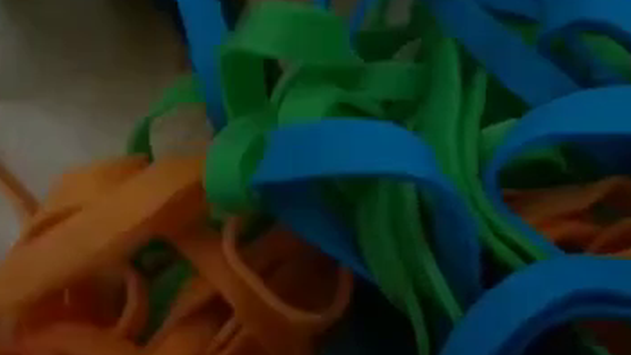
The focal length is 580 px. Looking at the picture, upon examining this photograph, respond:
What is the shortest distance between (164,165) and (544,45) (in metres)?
0.064

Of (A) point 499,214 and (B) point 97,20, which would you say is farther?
(B) point 97,20

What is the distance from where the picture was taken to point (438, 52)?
9.0 centimetres

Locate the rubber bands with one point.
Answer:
[414,199]

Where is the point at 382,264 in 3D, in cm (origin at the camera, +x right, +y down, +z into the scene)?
(0.9, 1.2, 7.9)

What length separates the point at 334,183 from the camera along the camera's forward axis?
0.083 meters

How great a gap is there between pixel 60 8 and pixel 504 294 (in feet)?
0.372

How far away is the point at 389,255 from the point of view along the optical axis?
0.258 ft

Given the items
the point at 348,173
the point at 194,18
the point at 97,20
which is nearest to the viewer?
the point at 348,173

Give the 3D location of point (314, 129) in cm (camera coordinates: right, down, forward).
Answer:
(0.0, -0.6, 8.0)

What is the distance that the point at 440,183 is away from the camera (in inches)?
2.95

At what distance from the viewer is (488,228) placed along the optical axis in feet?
0.262

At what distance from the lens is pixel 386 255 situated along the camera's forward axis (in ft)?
0.259

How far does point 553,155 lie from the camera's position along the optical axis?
3.45 inches

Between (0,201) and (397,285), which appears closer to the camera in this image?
(397,285)

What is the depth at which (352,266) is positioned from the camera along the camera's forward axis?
3.23 inches

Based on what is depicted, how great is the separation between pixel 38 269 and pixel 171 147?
0.036 m
